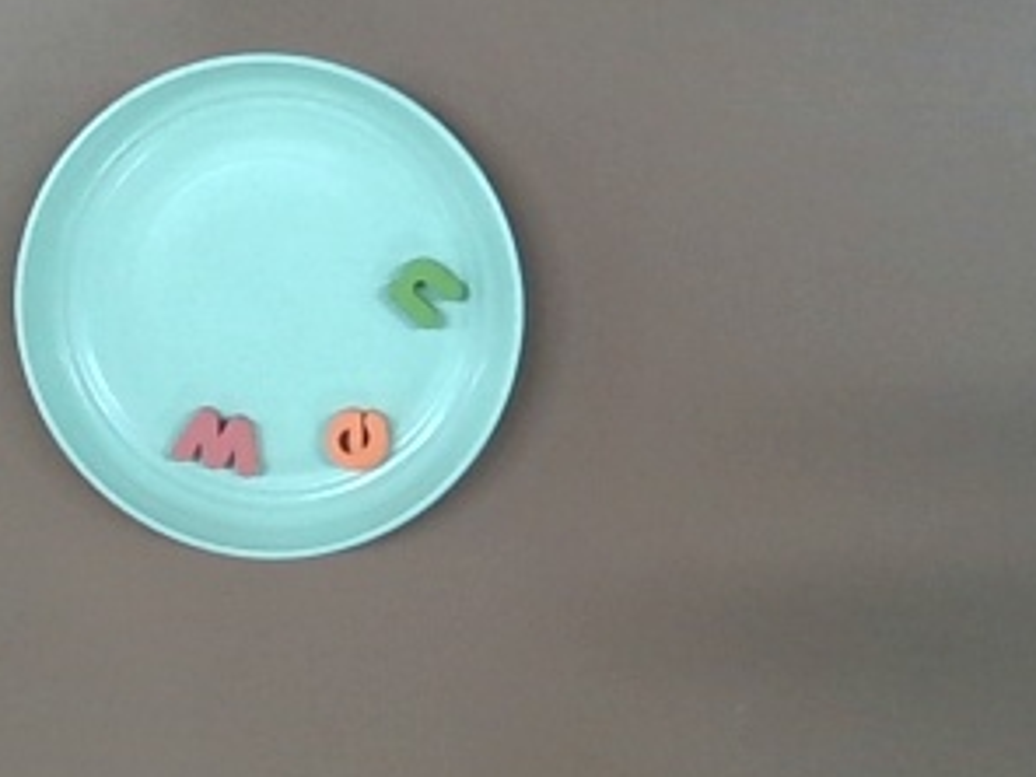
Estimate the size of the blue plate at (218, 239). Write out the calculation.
True size ≈ 19.8 cm
Edge pixels: (15, 308), (523, 308)
Size in the image = 523 - 15 = 508 px
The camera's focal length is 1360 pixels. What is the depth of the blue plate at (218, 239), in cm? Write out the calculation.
Distance = focal length * true size / size in the image = 1360 * 19.8 / 508 = 53.0 cm
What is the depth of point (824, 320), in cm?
53.2
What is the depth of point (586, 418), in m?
0.547
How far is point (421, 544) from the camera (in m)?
0.564
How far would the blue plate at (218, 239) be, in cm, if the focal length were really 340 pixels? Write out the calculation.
Distance = focal length * true size / size in the image = 340 * 19.8 / 508 = 13.3 cm
